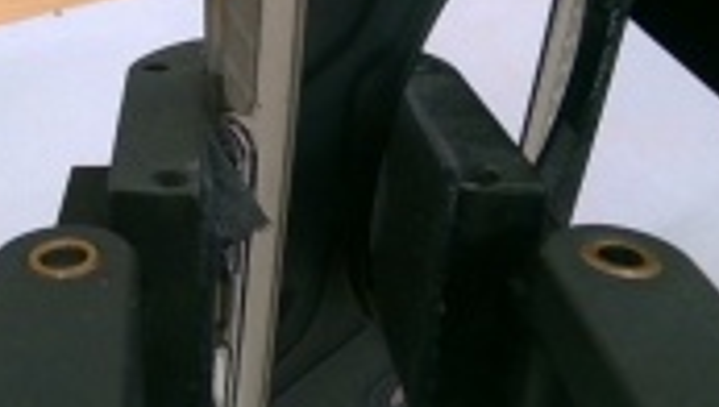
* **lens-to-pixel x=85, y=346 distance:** 2.5 in.
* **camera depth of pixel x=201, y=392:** 3.3 in.
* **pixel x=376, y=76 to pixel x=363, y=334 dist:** 1.2 in.
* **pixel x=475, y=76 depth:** 22.0 in.
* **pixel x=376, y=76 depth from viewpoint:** 3.4 in.
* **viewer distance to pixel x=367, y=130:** 3.5 in.
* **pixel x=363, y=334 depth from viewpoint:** 4.1 in.
